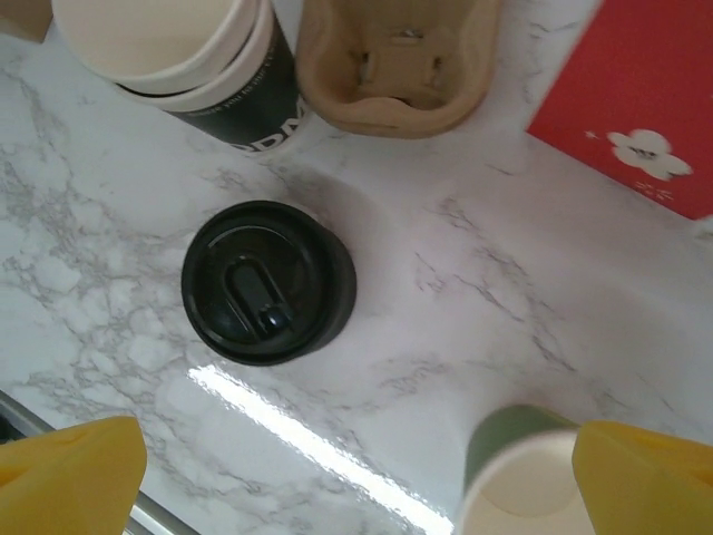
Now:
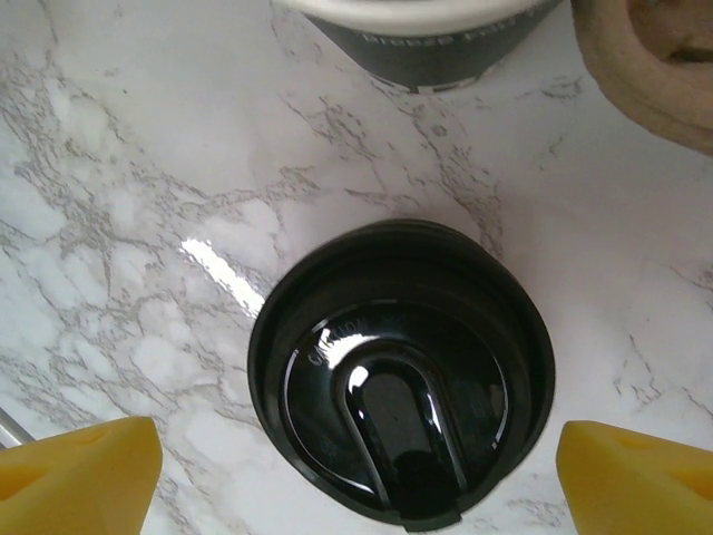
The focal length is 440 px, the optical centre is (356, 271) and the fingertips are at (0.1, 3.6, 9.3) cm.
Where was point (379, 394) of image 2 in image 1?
[242, 278]
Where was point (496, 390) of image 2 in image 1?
[299, 262]
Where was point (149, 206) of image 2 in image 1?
[130, 253]
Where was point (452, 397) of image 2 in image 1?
[277, 269]
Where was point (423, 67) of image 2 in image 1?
[242, 122]
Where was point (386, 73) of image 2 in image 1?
[233, 138]
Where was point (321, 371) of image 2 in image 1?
[212, 275]
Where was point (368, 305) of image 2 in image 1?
[225, 234]
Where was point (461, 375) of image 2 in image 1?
[279, 257]
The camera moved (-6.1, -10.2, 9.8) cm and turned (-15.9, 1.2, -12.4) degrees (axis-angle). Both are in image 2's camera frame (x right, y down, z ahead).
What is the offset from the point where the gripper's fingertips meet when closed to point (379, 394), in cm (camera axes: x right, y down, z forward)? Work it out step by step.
Match in image 1: (242, 278)
Lens distortion: small
With the camera's turn undone = (242, 278) rotated by (15.9, -1.2, 12.4) degrees = (242, 126)
Shift in y = 126 - 394 = -268 px
Pixels from centre = 126 - 271 = -145 px
Depth = (focal length * move down - pixels from centre * move ahead) / shift = (440 * (-10.2) - (-145) * 9.8) / (-268) = (-4488 - (-1421)) / (-268) = -3067 / (-268) = 11.4 cm
Right of the camera = (x - centre x) * depth / focal length = (379 - 356) * 11.4 / 440 = 0.6 cm
Down from the camera = (y - centre y) * depth / focal length = (394 - 271) * 11.4 / 440 = 3.2 cm
Offset = (right, down, depth) - fingertips = (0.6, 3.2, 11.4) - (0.1, 3.6, 9.3) = (0.5, -0.4, 2.1) cm
Between the fingers? no
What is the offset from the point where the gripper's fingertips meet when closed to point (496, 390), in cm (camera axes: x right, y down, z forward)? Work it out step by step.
Match in image 1: (299, 262)
Lens distortion: small
With the camera's turn undone = (299, 262) rotated by (15.9, -1.2, 12.4) degrees = (304, 123)
Shift in y = 123 - 390 = -267 px
Pixels from centre = 123 - 271 = -148 px
Depth = (focal length * move down - pixels from centre * move ahead) / shift = (440 * (-10.2) - (-148) * 9.8) / (-267) = (-4488 - (-1450.4)) / (-267) = -3037.6 / (-267) = 11.4 cm
Right of the camera = (x - centre x) * depth / focal length = (496 - 356) * 11.4 / 440 = 3.6 cm
Down from the camera = (y - centre y) * depth / focal length = (390 - 271) * 11.4 / 440 = 3.1 cm
Offset = (right, down, depth) - fingertips = (3.6, 3.1, 11.4) - (0.1, 3.6, 9.3) = (3.5, -0.5, 2.1) cm
Between the fingers? no
